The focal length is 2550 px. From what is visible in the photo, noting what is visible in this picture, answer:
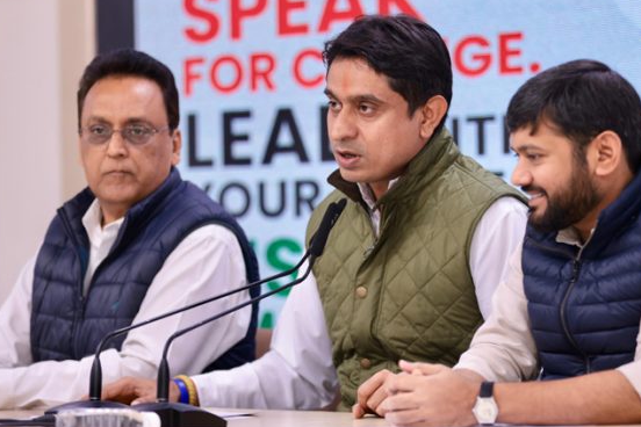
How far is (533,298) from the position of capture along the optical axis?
5.10 meters

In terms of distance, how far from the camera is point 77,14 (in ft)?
29.4

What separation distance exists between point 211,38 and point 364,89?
2.99m

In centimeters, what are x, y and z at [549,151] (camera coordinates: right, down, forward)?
(45, -12, 499)

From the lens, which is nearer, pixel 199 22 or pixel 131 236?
pixel 131 236

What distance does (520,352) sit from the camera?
205 inches

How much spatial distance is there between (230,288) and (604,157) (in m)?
1.93

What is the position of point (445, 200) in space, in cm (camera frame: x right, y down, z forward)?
(28, -3, 582)

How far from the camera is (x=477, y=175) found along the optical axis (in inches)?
235

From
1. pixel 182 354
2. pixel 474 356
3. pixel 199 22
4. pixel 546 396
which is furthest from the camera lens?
pixel 199 22

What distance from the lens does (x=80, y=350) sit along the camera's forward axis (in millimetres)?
6614

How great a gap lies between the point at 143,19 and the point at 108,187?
6.82ft

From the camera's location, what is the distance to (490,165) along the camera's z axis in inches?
303

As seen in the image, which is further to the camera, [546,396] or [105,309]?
[105,309]

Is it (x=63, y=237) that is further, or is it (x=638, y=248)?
(x=63, y=237)

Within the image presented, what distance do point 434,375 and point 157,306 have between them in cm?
222

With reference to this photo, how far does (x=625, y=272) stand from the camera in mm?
4807

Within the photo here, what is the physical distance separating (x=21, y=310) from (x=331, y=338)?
1.35m

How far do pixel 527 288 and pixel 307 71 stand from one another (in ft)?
10.9

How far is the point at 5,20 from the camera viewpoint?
923cm

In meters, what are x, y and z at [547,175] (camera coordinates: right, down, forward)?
(0.44, -0.07, 4.97)

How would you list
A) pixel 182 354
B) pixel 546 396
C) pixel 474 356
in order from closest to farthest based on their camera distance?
pixel 546 396
pixel 474 356
pixel 182 354

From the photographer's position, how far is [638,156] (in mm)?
4999
